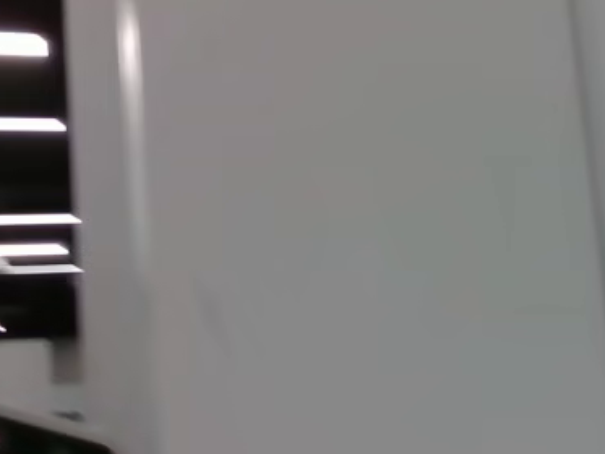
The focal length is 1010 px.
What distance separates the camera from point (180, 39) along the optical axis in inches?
30.88

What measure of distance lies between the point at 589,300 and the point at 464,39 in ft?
0.801

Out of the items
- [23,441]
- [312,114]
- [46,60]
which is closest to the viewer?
[23,441]

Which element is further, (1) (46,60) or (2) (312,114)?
(1) (46,60)

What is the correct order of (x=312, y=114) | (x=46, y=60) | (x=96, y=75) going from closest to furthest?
1. (x=312, y=114)
2. (x=96, y=75)
3. (x=46, y=60)

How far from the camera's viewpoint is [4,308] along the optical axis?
579.9cm

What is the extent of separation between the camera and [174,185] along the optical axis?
0.768 metres

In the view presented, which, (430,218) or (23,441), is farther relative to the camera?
(430,218)

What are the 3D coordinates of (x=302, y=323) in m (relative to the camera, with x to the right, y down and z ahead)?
(0.000, 0.075, 0.777)

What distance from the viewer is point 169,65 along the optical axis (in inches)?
30.69

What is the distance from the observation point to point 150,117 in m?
0.771

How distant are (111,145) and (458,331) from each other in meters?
0.659

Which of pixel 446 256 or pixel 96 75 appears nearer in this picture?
pixel 446 256

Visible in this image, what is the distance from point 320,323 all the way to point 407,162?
0.494 ft

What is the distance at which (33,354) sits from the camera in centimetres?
618.5

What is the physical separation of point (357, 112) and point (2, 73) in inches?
176.95

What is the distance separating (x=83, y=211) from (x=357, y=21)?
61.8 cm

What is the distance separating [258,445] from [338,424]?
2.50 inches

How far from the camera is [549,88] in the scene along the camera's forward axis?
33.71 inches

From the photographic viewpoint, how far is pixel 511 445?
80.6 centimetres

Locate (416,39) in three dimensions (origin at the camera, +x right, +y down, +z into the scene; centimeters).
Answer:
(9.4, -15.5, 83.3)

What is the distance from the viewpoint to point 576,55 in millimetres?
869

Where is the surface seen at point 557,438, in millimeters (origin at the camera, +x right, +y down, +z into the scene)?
(208, 174, 816)
